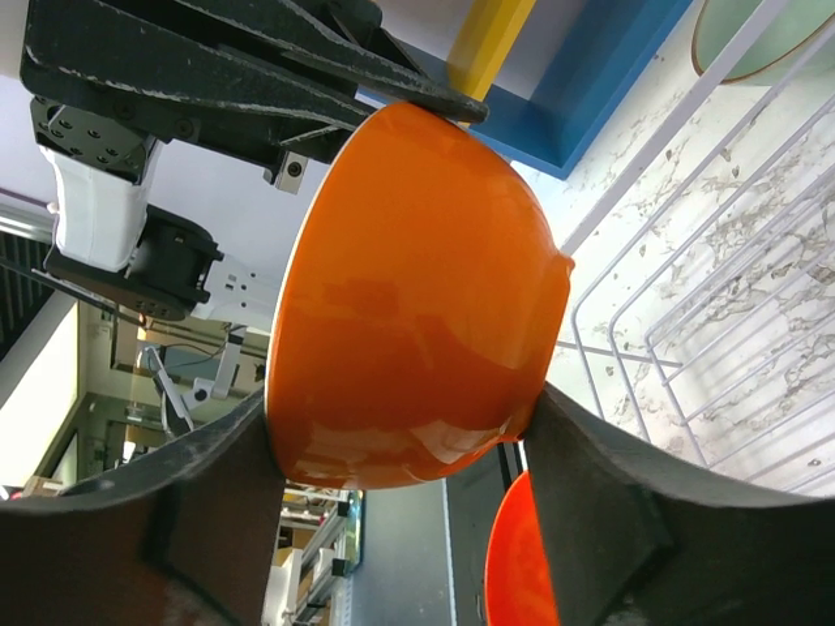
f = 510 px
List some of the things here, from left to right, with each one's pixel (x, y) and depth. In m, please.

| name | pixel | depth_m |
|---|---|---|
| blue tray | [604, 52] | 0.557 |
| white wire dish rack | [723, 351] | 0.326 |
| light green bowl | [773, 54] | 0.357 |

